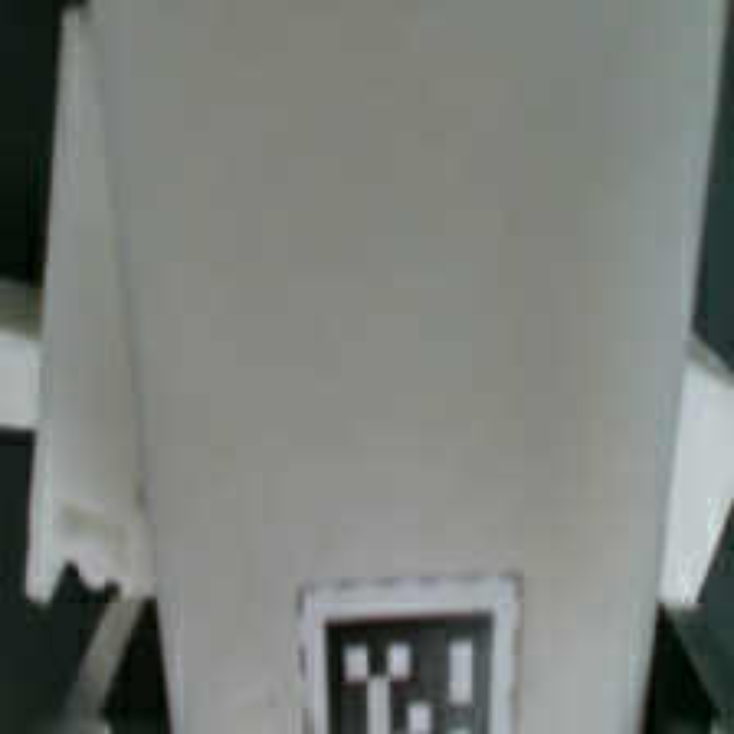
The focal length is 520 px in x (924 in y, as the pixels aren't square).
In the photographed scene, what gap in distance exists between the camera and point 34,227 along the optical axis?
212 mm

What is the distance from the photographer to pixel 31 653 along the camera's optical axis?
24.7 centimetres

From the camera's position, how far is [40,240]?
21.3 cm

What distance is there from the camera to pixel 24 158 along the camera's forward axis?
20.7 cm

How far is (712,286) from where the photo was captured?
232 millimetres

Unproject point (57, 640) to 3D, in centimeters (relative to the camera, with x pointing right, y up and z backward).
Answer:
(-14.9, -7.5, -24.6)

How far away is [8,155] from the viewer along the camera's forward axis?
0.207 meters

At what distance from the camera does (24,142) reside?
0.206 meters

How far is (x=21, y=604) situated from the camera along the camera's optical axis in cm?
24.1

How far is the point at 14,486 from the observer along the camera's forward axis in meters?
0.226
